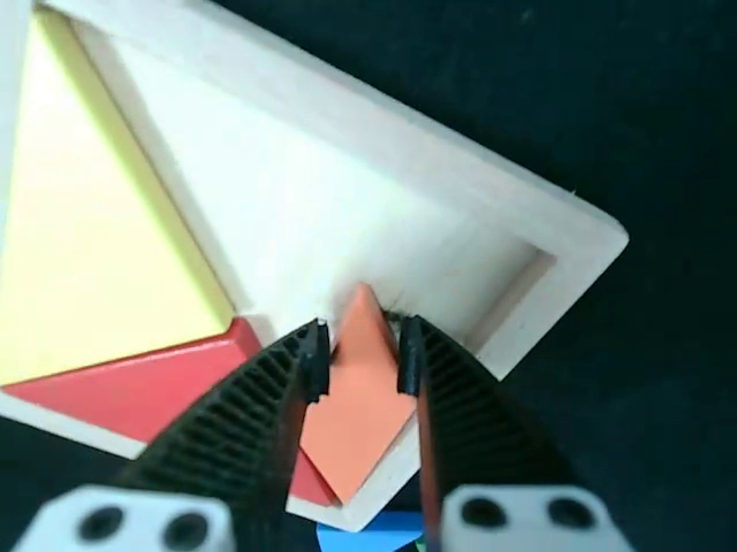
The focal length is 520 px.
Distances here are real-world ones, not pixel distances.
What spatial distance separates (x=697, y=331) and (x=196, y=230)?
0.390 feet

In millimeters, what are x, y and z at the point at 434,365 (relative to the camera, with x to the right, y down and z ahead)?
(15, 20, 107)

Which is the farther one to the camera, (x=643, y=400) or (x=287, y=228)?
(x=643, y=400)

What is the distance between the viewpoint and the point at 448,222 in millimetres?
110

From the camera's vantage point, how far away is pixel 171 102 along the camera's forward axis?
0.099m

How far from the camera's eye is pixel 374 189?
0.350 ft

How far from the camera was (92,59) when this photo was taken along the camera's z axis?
3.75 inches

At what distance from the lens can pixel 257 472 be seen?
0.085 metres

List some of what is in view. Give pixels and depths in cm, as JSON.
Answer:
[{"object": "square wooden tray", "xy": [346, 132], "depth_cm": 9.9}, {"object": "yellow triangle", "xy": [105, 265], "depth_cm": 11.5}]

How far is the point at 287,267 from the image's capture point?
0.118 m

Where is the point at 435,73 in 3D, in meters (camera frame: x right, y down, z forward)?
(0.013, -0.035, 0.095)

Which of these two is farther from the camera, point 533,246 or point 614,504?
point 614,504

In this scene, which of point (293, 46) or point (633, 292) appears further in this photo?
point (633, 292)

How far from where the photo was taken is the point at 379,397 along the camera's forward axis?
0.129 meters

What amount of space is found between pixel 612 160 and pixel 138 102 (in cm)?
9.2

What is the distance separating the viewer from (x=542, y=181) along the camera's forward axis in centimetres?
10.2

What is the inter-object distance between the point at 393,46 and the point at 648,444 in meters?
0.128

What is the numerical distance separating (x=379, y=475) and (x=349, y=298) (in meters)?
0.060
